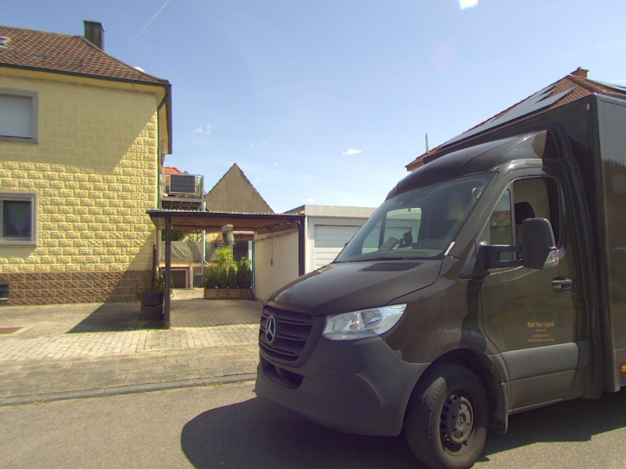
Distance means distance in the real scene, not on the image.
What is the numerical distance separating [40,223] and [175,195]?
6.47 meters

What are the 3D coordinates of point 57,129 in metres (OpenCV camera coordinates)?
(-7.55, -2.98, 12.80)

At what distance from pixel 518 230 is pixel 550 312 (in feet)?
2.33

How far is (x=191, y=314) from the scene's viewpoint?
1010 centimetres

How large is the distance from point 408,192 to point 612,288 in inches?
79.2

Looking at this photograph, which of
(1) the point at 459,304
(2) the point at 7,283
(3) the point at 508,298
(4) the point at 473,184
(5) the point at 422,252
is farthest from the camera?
(2) the point at 7,283

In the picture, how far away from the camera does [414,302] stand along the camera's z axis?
9.64ft

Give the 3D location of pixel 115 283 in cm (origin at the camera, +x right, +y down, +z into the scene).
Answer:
(-605, 147, 1313)

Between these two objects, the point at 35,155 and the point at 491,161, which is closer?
the point at 491,161

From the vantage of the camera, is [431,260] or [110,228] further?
[110,228]

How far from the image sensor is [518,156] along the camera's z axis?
11.7 feet

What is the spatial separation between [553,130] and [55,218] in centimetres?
1322

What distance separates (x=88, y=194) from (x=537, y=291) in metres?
13.1

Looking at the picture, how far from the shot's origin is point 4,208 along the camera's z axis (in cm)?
1257

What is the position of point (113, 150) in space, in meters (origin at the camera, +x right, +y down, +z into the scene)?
(-6.15, -2.48, 13.29)

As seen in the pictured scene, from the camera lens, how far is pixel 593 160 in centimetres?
370

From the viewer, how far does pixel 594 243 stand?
368cm

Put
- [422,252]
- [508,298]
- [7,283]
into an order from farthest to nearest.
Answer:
[7,283], [422,252], [508,298]

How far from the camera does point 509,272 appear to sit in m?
3.23

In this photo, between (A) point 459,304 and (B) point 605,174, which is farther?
(B) point 605,174

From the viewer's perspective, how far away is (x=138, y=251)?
13455mm

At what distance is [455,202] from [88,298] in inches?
461

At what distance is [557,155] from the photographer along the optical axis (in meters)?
3.82
